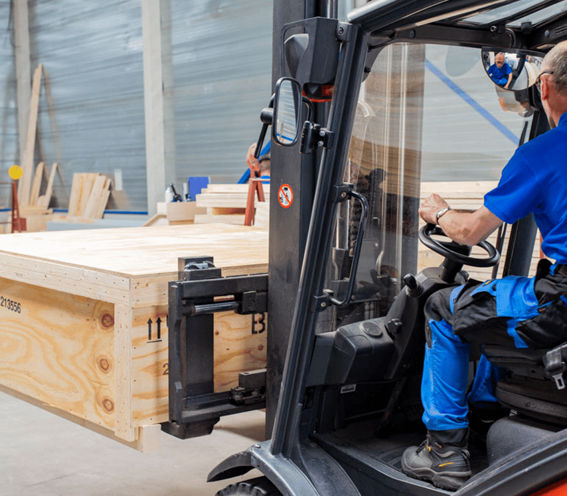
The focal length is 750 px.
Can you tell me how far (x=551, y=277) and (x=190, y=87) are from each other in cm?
1009

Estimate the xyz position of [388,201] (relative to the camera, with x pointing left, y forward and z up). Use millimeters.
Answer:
(-369, 2661, 164)

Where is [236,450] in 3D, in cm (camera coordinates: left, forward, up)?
(33, 530, -142)

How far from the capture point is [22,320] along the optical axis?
11.7 feet

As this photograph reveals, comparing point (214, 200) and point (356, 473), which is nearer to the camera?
point (356, 473)

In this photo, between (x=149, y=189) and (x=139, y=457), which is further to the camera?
(x=149, y=189)

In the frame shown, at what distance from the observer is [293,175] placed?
2765mm

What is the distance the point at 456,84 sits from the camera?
8.51ft

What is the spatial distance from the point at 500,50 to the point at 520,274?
90cm

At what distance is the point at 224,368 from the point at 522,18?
5.76 ft

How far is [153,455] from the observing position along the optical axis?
5156mm

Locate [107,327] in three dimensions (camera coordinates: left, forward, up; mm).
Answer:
(696, 2985, -315)

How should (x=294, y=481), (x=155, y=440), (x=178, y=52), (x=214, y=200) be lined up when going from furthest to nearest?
(x=178, y=52)
(x=214, y=200)
(x=155, y=440)
(x=294, y=481)

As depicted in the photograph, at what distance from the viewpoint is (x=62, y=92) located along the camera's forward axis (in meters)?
14.8

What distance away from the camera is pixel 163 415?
117 inches

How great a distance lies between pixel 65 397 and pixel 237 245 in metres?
1.18

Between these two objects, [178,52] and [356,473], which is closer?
[356,473]

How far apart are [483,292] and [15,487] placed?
11.8 feet

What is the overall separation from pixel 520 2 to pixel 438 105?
414 millimetres

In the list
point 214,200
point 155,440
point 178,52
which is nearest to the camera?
point 155,440

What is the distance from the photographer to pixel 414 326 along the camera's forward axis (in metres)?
2.54

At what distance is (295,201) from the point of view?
2.76 meters

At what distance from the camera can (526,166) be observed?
6.67 ft
